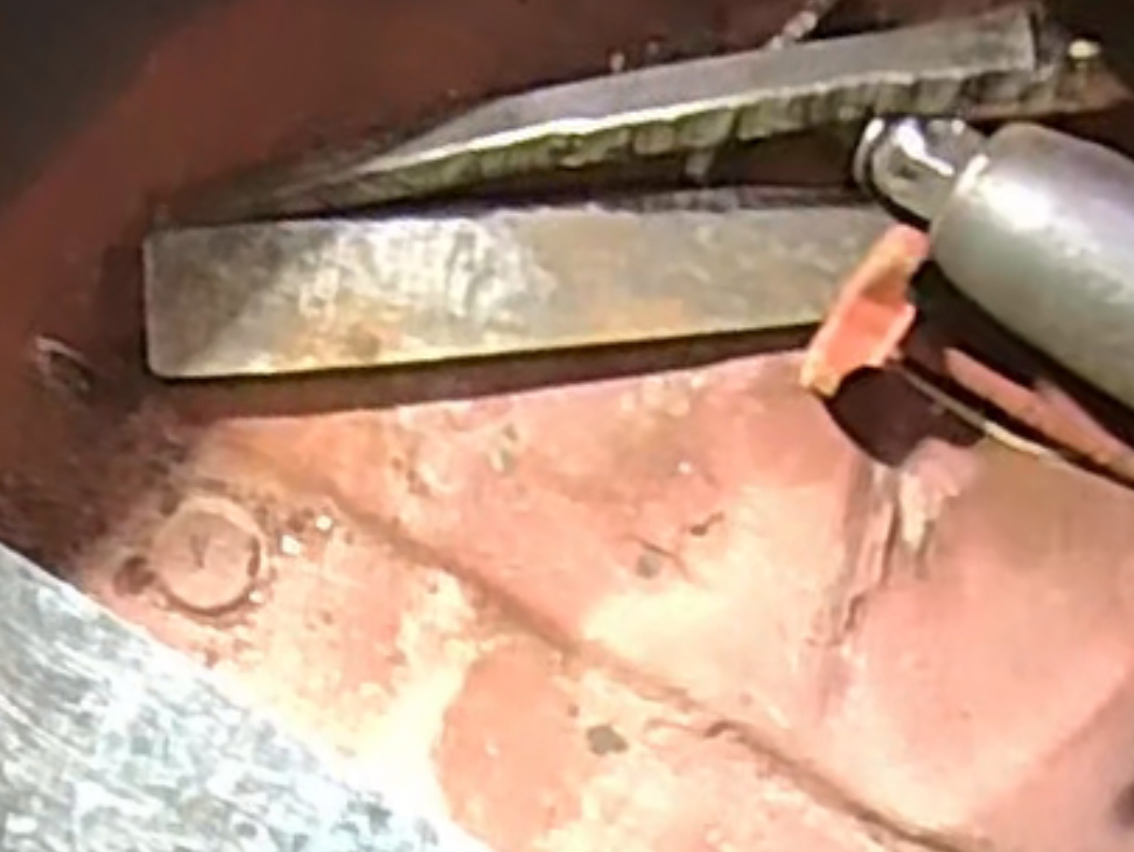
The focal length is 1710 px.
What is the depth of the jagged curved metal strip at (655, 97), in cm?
43.9
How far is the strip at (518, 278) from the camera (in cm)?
46.2
